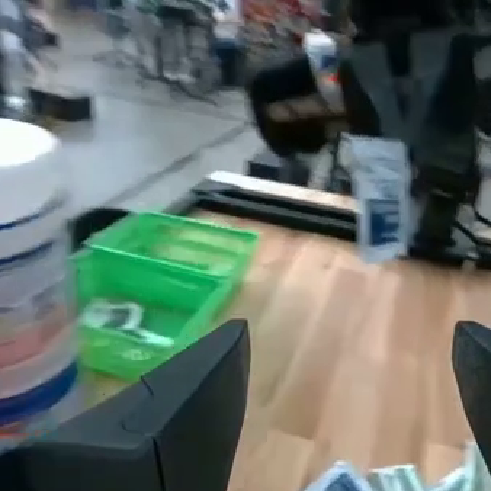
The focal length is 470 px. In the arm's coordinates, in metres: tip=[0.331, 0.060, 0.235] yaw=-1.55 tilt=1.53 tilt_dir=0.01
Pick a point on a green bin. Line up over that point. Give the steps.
Green bin: pixel (161, 276)
Where the gripper would land: below the image
Gap right in the image ≈ -0.152 m
Gap up in the image ≈ 0.349 m
Image right, in the arm's axes = (cos(yaw), sin(yaw)) = (cos(-1.55), sin(-1.55)) = (0.021, -1.000)
Image up, in the arm's axes = (-sin(yaw), cos(yaw)) = (1.000, 0.021)
Move = gap right × image right + gap up × image up = -0.152 × (0.021, -1.000) + 0.349 × (1.000, 0.021) = (0.346, 0.159) m
Target = tip + move = (0.331, 0.060) + (0.346, 0.159) = (0.677, 0.219) m
Distance to move = √(0.346² + 0.159²) = 0.381 m
Lined up before moving (within 0.02 m)? 0.381 ≥ 0.02, so no
